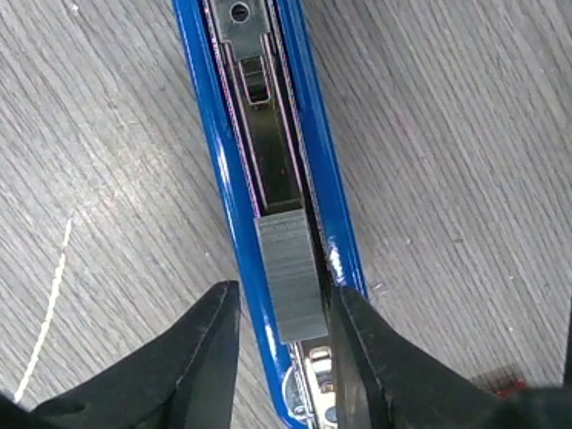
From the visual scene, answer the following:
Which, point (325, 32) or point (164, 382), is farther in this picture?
point (325, 32)

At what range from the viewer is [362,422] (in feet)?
0.26

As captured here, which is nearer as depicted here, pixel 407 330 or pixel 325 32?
pixel 325 32

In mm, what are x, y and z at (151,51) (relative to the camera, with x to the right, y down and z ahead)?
(-37, -44, 165)

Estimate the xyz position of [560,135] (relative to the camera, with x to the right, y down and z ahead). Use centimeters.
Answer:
(8.1, -2.3, 17.7)

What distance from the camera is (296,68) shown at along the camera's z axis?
144 mm

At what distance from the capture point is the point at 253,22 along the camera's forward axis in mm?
139

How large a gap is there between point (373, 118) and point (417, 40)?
0.03 metres

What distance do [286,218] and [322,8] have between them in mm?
60

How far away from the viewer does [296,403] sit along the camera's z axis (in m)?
0.17

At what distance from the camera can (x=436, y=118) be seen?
0.17 meters

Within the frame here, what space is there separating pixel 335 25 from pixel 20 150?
0.310 feet

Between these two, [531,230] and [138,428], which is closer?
[138,428]

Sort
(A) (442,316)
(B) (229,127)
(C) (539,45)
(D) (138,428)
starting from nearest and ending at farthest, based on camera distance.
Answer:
1. (D) (138,428)
2. (B) (229,127)
3. (C) (539,45)
4. (A) (442,316)

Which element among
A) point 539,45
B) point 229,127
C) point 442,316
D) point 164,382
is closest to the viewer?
point 164,382

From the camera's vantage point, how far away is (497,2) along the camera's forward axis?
0.543 feet

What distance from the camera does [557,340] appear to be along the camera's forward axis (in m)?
0.20

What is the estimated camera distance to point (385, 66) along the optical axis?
0.554 ft

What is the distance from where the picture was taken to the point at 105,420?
0.220ft

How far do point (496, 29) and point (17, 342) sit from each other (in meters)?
0.17

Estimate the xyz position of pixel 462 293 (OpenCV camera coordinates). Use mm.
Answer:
(55, 25, 188)

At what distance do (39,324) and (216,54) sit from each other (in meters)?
0.10

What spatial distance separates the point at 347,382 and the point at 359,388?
1.7 cm
